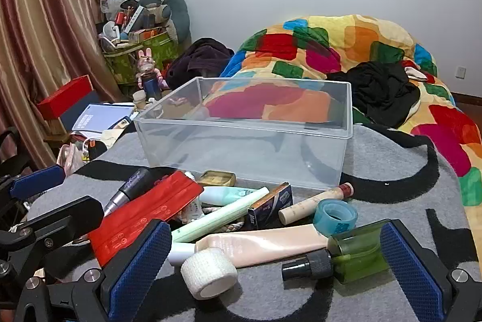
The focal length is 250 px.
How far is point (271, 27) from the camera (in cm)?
93.9
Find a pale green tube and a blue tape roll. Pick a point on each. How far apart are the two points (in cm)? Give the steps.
Pale green tube: pixel (218, 214), depth ≈ 21.6 cm
Blue tape roll: pixel (335, 214), depth ≈ 21.9 cm
Difference in the image plane ≈ 10.7 cm
Depth difference = 21.9 − 21.6 = 0.3 cm
Distance = √(difference in the image plane² + depth difference²) = √(10.7² + 0.3²) = 10.7 cm
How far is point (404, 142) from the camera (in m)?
0.319
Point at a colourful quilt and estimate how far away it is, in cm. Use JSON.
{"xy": [359, 46], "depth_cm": 84.4}
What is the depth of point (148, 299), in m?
0.159
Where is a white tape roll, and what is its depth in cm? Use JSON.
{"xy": [208, 272], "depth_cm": 14.8}
